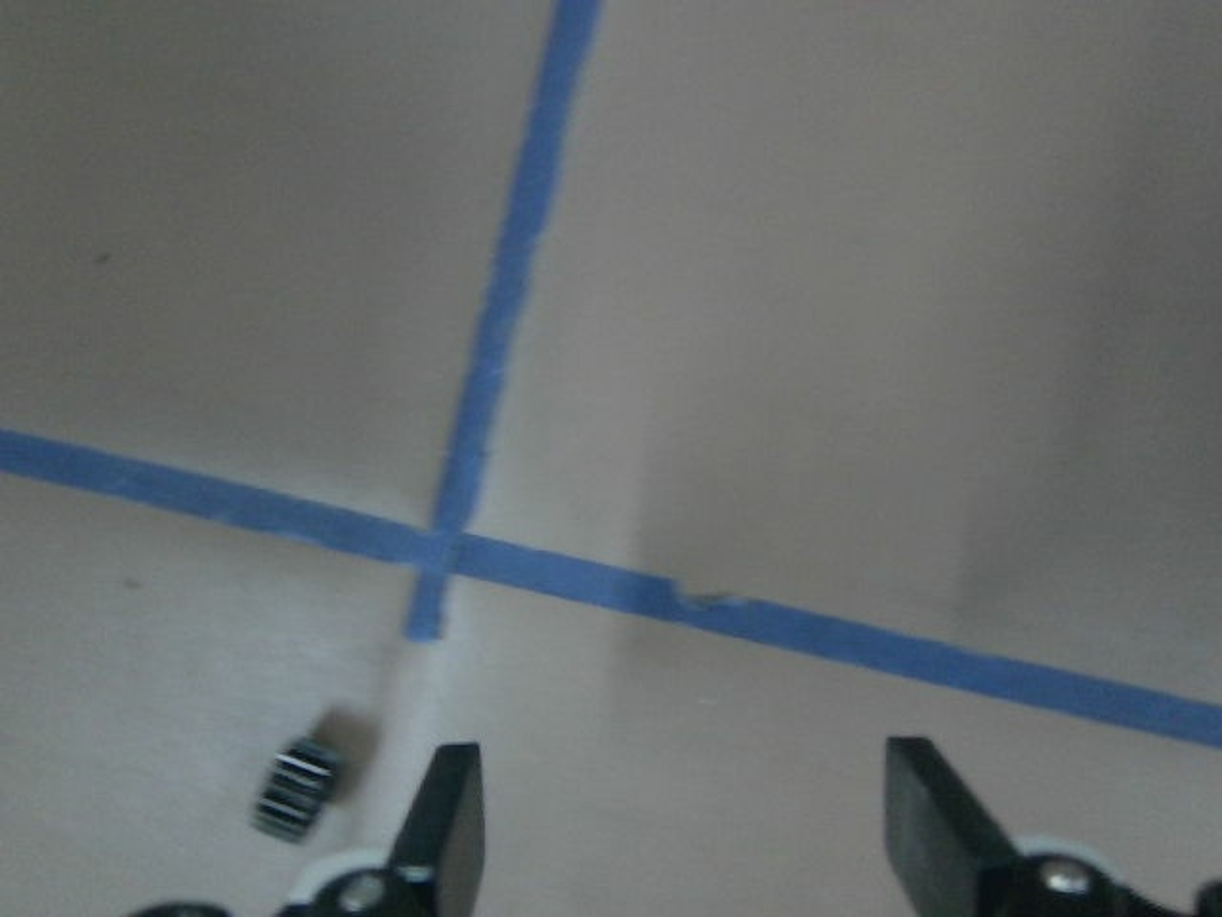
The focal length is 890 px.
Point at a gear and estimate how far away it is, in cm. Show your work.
Location: (300, 786)
Opposite edges: (273, 836), (319, 744)
Size in the image = sqrt((319 - 273)^2 + (836 - 744)^2) = 103 px
Real size ≈ 2.5 cm
Depth = focal length * real size / size in the image = 890 * 2.5 / 103 = 21.6 cm
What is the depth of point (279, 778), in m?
0.208
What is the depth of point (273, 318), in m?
0.203
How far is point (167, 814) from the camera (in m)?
0.215
